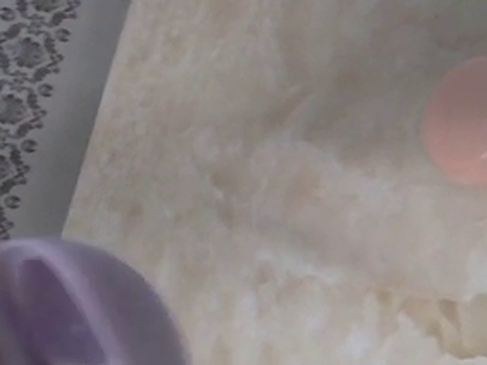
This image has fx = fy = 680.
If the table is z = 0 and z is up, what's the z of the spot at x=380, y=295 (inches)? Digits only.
0.0

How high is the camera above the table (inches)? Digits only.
8.0

